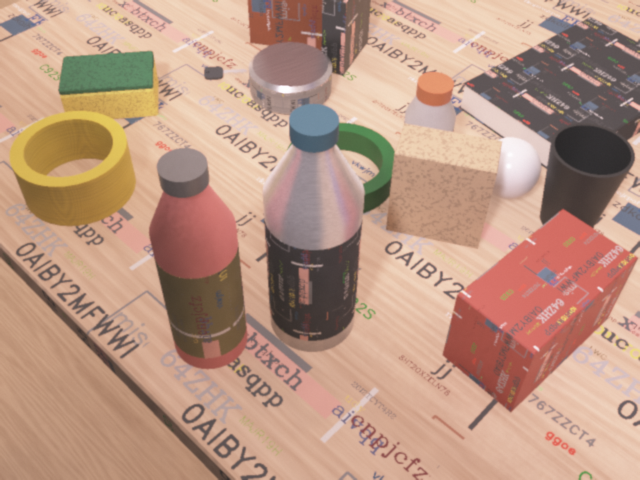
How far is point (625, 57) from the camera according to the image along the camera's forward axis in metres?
0.78

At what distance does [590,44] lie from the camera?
2.614 feet

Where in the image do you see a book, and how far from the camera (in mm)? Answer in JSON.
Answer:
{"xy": [561, 87], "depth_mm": 746}

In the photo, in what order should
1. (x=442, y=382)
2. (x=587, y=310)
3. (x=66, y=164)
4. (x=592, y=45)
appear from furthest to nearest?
(x=592, y=45) → (x=66, y=164) → (x=442, y=382) → (x=587, y=310)

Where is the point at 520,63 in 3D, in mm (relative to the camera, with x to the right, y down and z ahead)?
(206, -182, 772)

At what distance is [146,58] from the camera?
2.471 ft

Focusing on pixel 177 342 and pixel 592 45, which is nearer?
pixel 177 342

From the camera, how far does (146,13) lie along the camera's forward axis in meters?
0.88

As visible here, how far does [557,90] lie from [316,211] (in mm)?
389

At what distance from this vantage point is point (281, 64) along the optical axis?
0.76 m

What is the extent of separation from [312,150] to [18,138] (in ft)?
1.11

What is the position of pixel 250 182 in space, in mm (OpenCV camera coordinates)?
(-64, -53, 693)

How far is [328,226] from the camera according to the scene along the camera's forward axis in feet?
1.54

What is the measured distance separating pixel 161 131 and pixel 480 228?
32.7 cm

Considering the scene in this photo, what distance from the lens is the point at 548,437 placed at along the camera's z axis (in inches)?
20.68

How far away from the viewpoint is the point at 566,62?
77.4 cm

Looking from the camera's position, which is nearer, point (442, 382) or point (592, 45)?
point (442, 382)

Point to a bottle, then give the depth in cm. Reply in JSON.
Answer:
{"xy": [198, 263], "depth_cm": 46.9}

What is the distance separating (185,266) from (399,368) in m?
0.19
